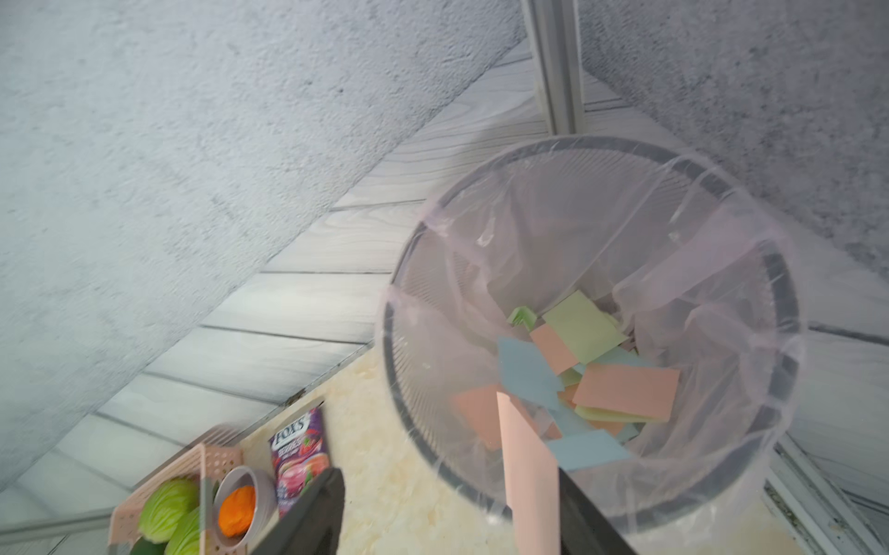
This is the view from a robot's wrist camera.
[request] If the pink sticky note at (618, 388) were nudged toward the picture's centre line, which way would it travel, right or left?
[reply] left
[request] In an unaltered print of this photo, which half, right or left, should you tell a friend to check for the pink sticky note at (618, 388)?
[reply] right
